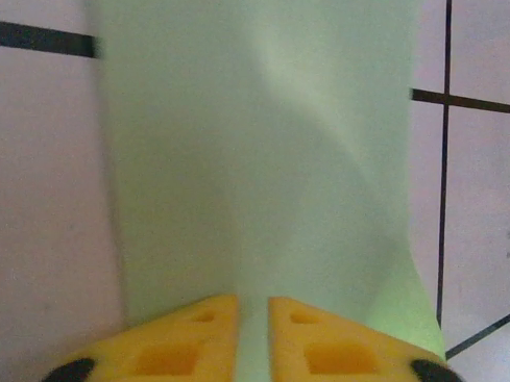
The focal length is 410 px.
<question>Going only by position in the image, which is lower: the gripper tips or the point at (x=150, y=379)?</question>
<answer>the point at (x=150, y=379)</answer>
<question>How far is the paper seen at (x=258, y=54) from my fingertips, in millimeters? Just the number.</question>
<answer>61</answer>
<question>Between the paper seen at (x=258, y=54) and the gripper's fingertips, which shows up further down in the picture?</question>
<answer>the gripper's fingertips</answer>
